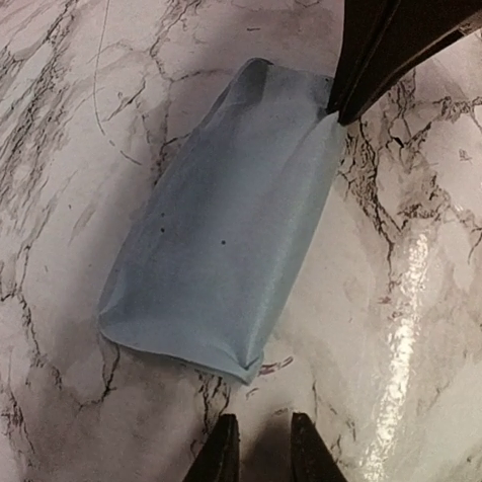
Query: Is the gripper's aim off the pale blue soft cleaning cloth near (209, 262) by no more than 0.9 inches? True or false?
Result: False
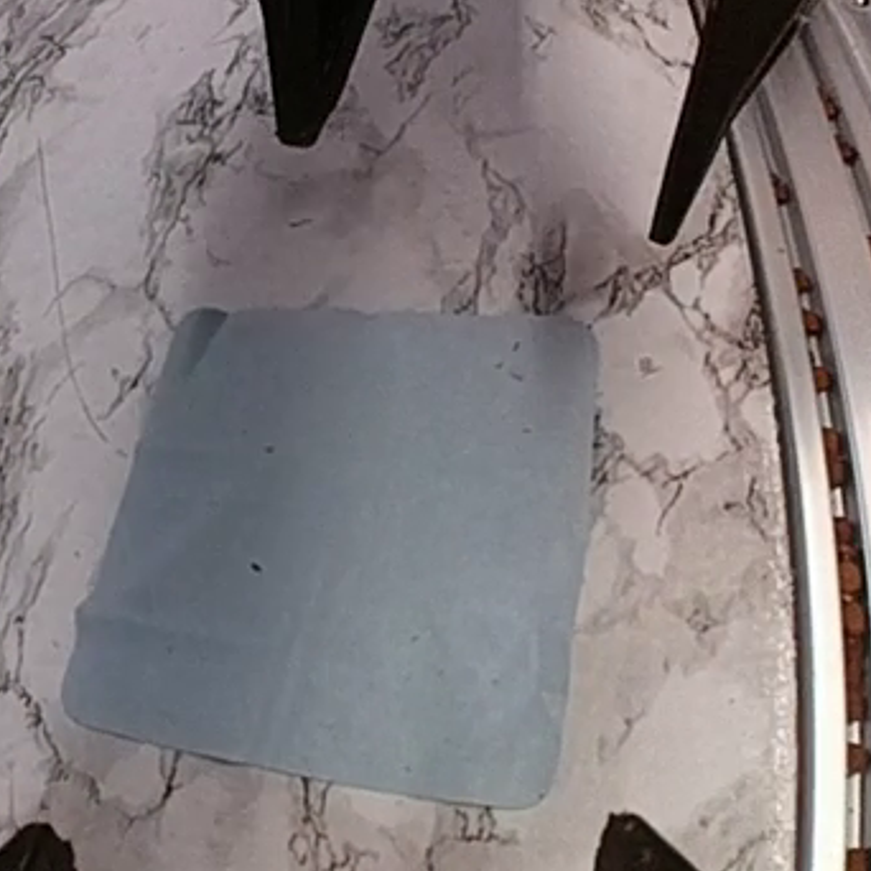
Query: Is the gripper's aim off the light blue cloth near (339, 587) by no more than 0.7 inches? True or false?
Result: False
